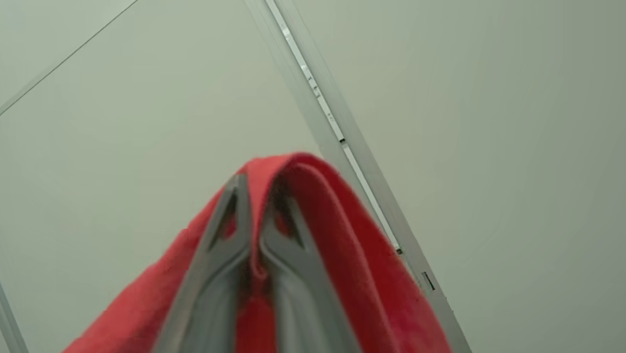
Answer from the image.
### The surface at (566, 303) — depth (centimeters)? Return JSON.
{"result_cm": 62.3}

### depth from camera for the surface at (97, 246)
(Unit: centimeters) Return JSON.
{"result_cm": 81.6}

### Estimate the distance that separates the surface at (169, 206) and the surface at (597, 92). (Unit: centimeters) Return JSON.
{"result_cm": 68.5}

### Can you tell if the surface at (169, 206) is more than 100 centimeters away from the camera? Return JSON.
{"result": false}

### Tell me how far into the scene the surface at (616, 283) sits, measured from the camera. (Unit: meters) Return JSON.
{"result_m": 0.605}

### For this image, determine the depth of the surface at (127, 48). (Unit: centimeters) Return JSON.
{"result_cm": 74.0}

